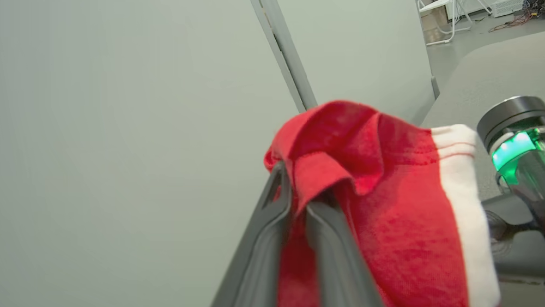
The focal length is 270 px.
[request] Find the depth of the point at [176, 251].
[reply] 519 millimeters
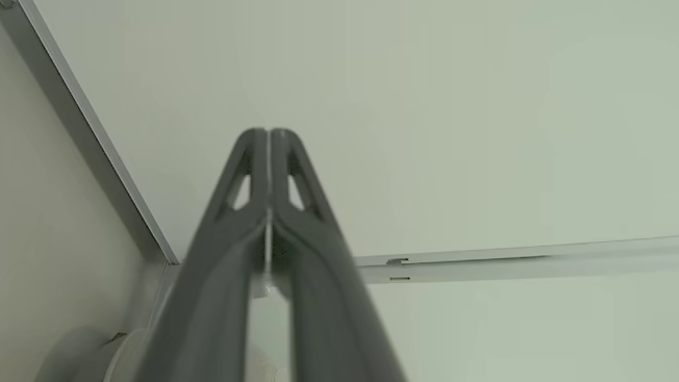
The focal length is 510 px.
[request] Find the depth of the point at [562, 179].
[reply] 780 millimeters
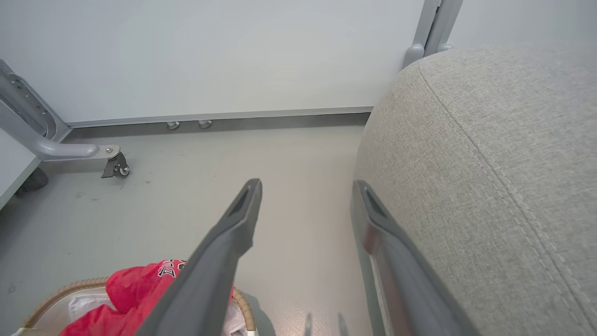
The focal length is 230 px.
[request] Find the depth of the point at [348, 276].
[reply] 429 millimeters
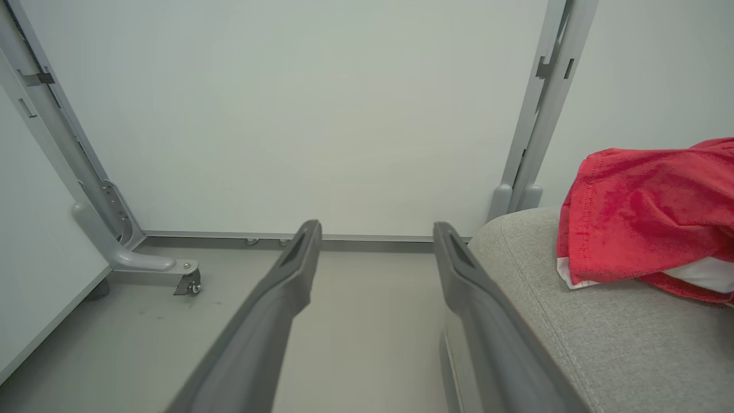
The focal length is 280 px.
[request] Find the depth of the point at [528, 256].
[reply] 323 millimeters
